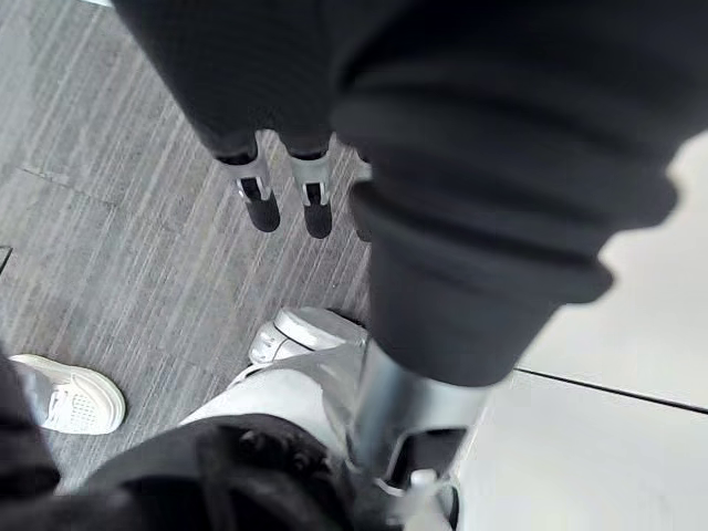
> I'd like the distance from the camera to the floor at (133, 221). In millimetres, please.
It's about 666 millimetres away.
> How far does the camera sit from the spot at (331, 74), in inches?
Estimated at 2.5 inches.
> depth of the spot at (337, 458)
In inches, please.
The camera is 4.4 inches from the spot at (337, 458).
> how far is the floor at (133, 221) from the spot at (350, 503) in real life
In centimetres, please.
It's about 74.6 centimetres.
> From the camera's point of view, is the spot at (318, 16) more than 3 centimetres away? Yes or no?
yes
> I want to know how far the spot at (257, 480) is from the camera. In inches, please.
That's 3.5 inches.
